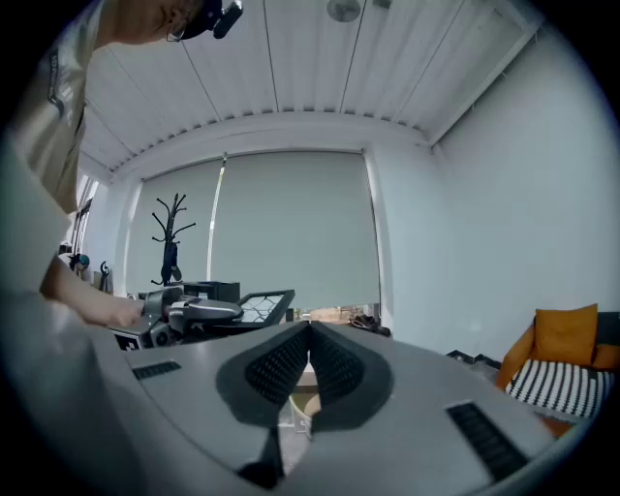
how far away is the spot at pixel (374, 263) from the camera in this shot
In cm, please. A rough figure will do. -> 136 centimetres
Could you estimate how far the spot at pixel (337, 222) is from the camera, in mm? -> 1395 millimetres
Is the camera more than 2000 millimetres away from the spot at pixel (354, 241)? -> no
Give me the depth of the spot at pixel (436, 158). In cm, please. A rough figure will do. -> 136 centimetres
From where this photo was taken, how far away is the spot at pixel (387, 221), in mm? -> 1205 millimetres
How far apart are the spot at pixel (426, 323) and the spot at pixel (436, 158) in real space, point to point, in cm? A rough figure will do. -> 194 centimetres
